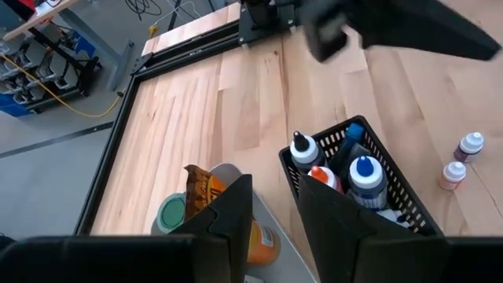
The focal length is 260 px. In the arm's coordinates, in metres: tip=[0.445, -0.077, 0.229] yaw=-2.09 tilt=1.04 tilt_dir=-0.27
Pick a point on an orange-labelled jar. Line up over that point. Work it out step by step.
Orange-labelled jar: at (264, 247)
Going straight down, the gripper lands at: (343, 275)
Offset right in the picture: about -0.074 m
Offset up in the picture: about 0.026 m
Picture right, in the arm's axes = (cos(yaw), sin(yaw)) = (cos(-2.09), sin(-2.09)) = (-0.496, -0.868)
Picture up, in the arm's axes = (-sin(yaw), cos(yaw)) = (0.868, -0.496)
Move = offset right * picture right + offset up * picture up = -0.074 * (-0.496, -0.868) + 0.026 * (0.868, -0.496) = (0.059, 0.051) m
New position = tip + move = (0.445, -0.077) + (0.059, 0.051) = (0.504, -0.026) m
Distance to move = sqrt(0.059^2 + 0.051^2) = 0.078 m
Lined up to begin with (within 0.02 m)? 0.078 >= 0.02, so no
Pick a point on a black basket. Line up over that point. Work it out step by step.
Black basket: at (404, 201)
Going straight down, the gripper lands at: (343, 275)
Offset right in the picture: about 0.075 m
Offset up in the picture: about 0.053 m
Picture right, in the arm's axes = (cos(yaw), sin(yaw)) = (cos(-2.09), sin(-2.09)) = (-0.496, -0.868)
Picture up, in the arm's axes = (-sin(yaw), cos(yaw)) = (0.868, -0.496)
Move = offset right * picture right + offset up * picture up = 0.075 * (-0.496, -0.868) + 0.053 * (0.868, -0.496) = (0.009, -0.091) m
New position = tip + move = (0.445, -0.077) + (0.009, -0.091) = (0.454, -0.168) m
Distance to move = sqrt(0.009^2 + (-0.091)^2) = 0.091 m
Lined up to begin with (within 0.02 m)? 0.091 >= 0.02, so no
